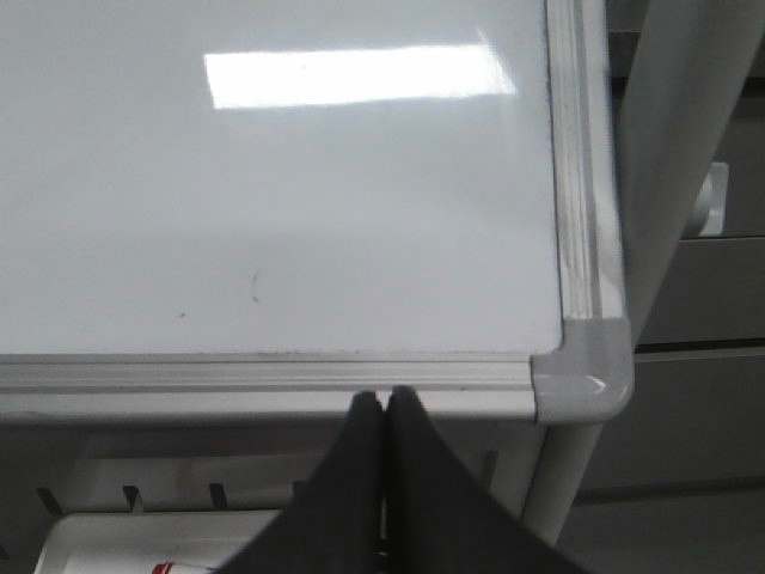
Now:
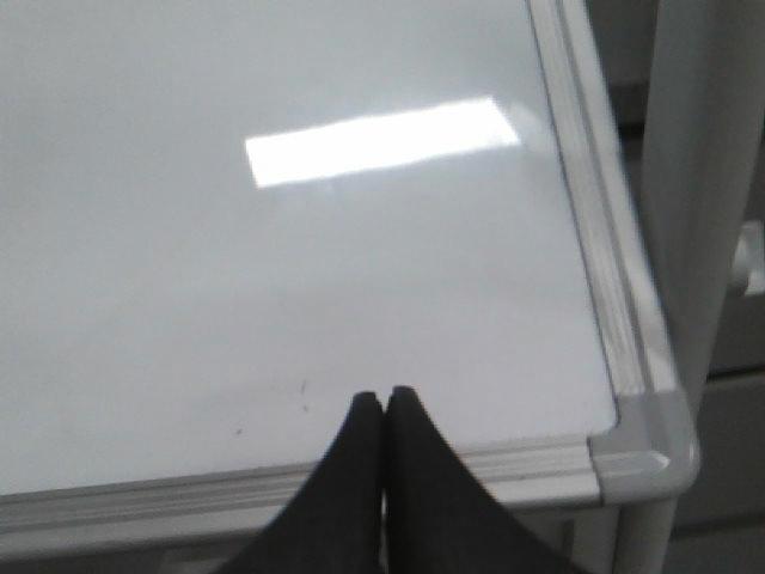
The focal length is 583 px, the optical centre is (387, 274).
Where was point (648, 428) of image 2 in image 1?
[590, 352]
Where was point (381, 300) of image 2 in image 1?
[342, 198]
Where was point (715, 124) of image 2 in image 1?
[711, 47]
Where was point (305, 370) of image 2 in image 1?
[255, 261]
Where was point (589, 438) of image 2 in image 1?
[532, 357]
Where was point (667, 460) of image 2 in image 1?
[603, 385]
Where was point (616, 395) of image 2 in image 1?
[564, 318]
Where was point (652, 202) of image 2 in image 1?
[630, 129]
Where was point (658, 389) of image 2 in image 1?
[604, 316]
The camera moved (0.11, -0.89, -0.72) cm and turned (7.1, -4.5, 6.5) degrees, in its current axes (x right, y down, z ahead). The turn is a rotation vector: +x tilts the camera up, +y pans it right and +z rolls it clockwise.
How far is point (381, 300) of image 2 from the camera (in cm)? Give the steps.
Same point in image 1: (342, 198)
Lens distortion: small
Corrected for the turn = (342, 198) rotated by (-7.1, 4.5, -6.5) degrees = (384, 274)
Shift in y = 274 − 300 = -26 px
Pixels from centre = 274 − 274 = 0 px
Depth = (focal length × move down − pixels from centre × move ahead) / shift = (583 × (-0.89) − 0 × (-0.72)) / (-26) = (-518.87 − 0) / (-26) = -518.87 / (-26) = 20.0 cm
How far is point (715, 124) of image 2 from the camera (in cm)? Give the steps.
Same point in image 1: (711, 47)
Lens distortion: small
Corrected for the turn = (711, 47) rotated by (-7.1, 4.5, -6.5) degrees = (733, 81)
Shift in y = 81 − 124 = -43 px
Pixels from centre = 81 − 274 = -193 px
Depth = (focal length × move down − pixels from centre × move ahead) / shift = (583 × (-0.89) − (-193) × (-0.72)) / (-43) = (-518.87 − 138.96) / (-43) = -657.83 / (-43) = 15.3 cm
